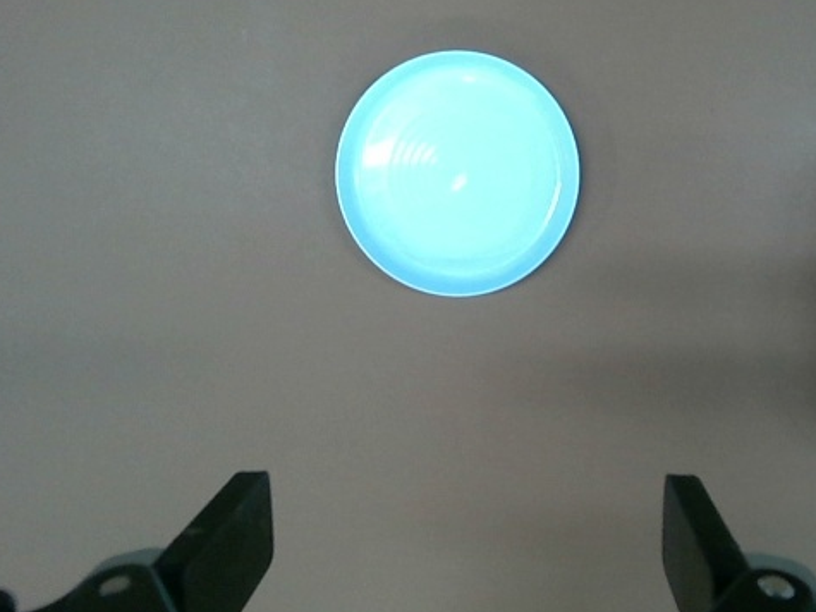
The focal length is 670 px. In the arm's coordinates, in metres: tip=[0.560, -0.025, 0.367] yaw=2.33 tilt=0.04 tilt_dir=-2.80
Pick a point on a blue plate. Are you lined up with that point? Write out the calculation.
Blue plate: at (456, 159)
Spot straight below the gripper: (489, 313)
Error right in the picture ≈ -0.024 m
Error up in the picture ≈ 0.122 m
Picture right, in the arm's axes = (cos(yaw), sin(yaw)) = (cos(2.33), sin(2.33)) = (-0.688, 0.725)
Picture up, in the arm's axes = (-sin(yaw), cos(yaw)) = (-0.725, -0.688)
Move = error right · picture right + error up · picture up = -0.024 · (-0.688, 0.725) + 0.122 · (-0.725, -0.688) = (-0.072, -0.101) m
New position = tip + move = (0.560, -0.025) + (-0.072, -0.101) = (0.488, -0.126) m
Length of the move = √((-0.072)² + (-0.101)²) = 0.124 m
Lined up (within 0.02 m)? 0.124 ≥ 0.02, so no
